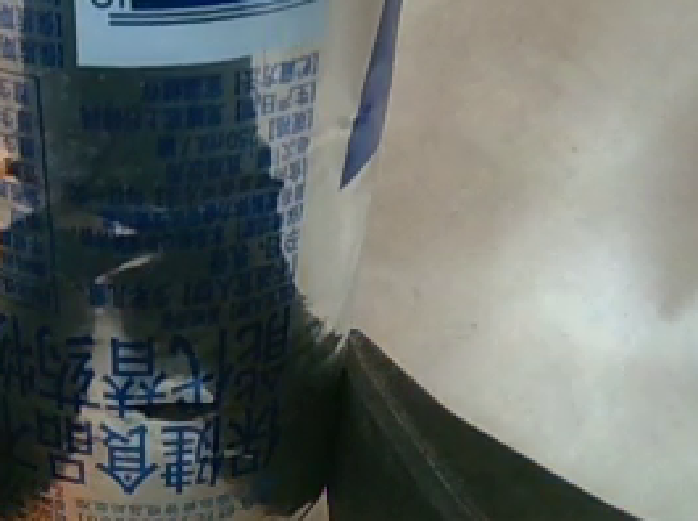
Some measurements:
distance from camera to pixel [64, 401]? -> 10.5 cm
quick check: pixel [646, 196] or pixel [133, 56] closer to cam? -> Pixel [133, 56]
Pixel [159, 488] nearer to the lens than pixel [628, 411]? -> Yes
